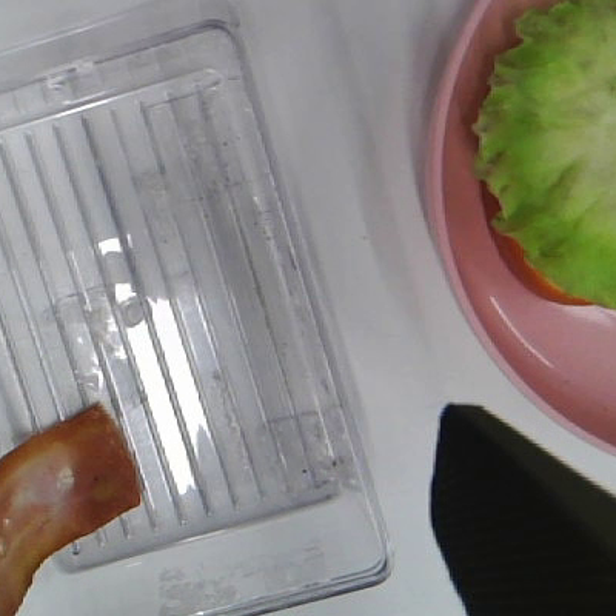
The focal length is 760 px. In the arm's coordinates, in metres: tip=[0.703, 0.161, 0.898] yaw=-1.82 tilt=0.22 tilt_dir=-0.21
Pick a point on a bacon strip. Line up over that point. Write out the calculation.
Bacon strip: pixel (68, 479)
Spot straight below the gripper: (195, 282)
Offset right in the image ≈ -0.046 m
Offset up in the image ≈ -0.077 m
Image right, in the arm's axes = (cos(yaw), sin(yaw)) = (cos(-1.82), sin(-1.82)) = (-0.247, -0.969)
Image up, in the arm's axes = (-sin(yaw), cos(yaw)) = (0.969, -0.247)
Move = offset right * image right + offset up * image up = -0.046 * (-0.247, -0.969) + (-0.077) * (0.969, -0.247) = (-0.063, 0.064) m
Target = tip + move = (0.703, 0.161) + (-0.063, 0.064) = (0.640, 0.225) m
Distance to move = sqrt((-0.063)^2 + 0.064^2) = 0.090 m
Already lined up (within 0.02 m)? 0.090 >= 0.02, so no
